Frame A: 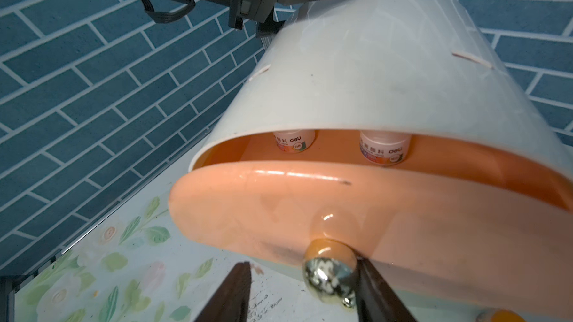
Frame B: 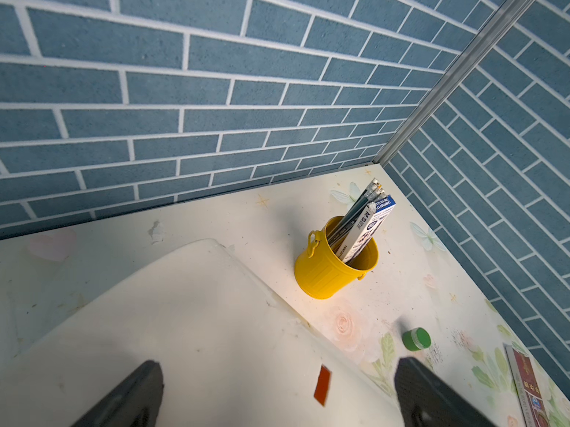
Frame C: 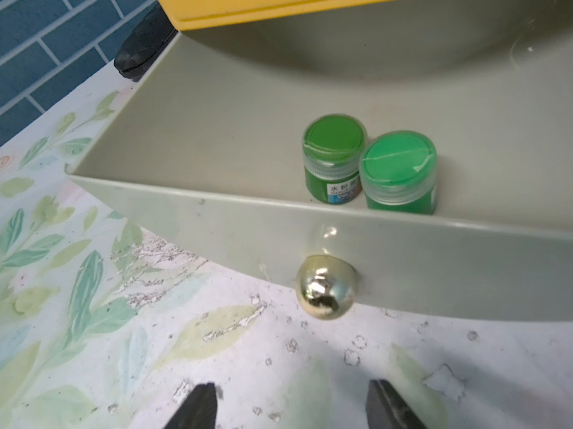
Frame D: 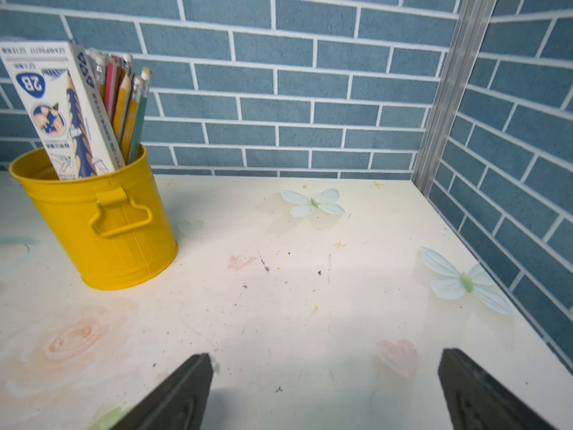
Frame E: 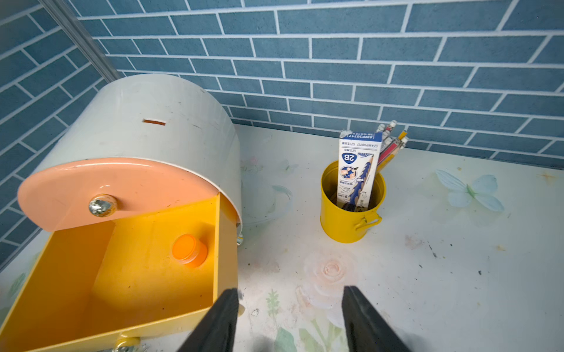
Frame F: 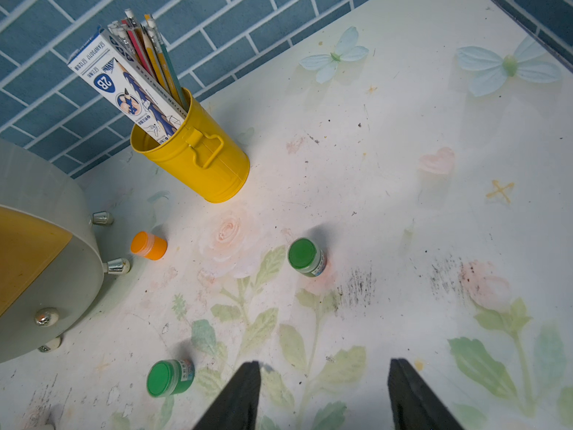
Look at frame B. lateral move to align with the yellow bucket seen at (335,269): right 3.3in
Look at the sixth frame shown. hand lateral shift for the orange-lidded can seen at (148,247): left 9.8in
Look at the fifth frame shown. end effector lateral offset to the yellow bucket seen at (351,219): right 3.8in
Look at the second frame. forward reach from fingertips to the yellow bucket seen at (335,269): 9.5in
